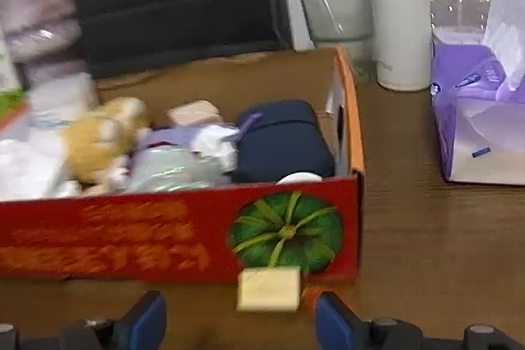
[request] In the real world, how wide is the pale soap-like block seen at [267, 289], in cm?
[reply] Maybe 2.3 cm.
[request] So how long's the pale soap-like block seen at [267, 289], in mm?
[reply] Probably 33 mm.
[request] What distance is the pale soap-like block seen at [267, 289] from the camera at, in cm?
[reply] Looks like 22.8 cm.
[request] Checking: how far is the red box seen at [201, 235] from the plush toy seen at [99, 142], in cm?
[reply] Roughly 17.5 cm in a straight line.
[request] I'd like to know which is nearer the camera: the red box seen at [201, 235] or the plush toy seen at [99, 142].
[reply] The red box, I think.
